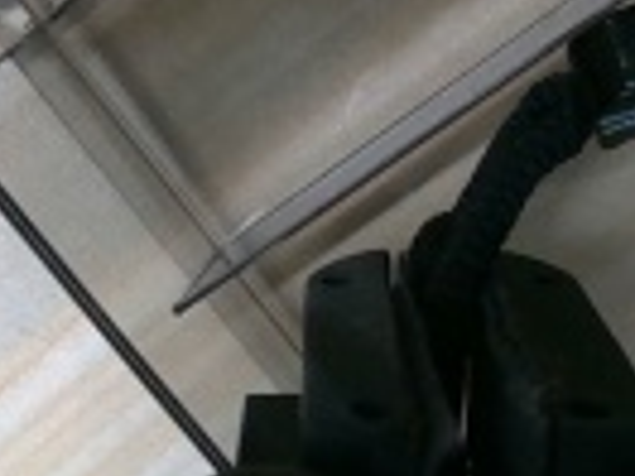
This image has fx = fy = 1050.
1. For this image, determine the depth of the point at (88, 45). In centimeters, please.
About 11.9 cm
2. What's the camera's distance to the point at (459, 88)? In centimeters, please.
About 11.1 cm
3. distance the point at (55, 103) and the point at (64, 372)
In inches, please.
About 1.4 in
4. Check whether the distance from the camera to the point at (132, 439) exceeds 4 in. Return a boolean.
True
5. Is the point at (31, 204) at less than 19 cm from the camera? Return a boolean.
True
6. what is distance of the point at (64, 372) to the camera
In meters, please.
About 0.133 m
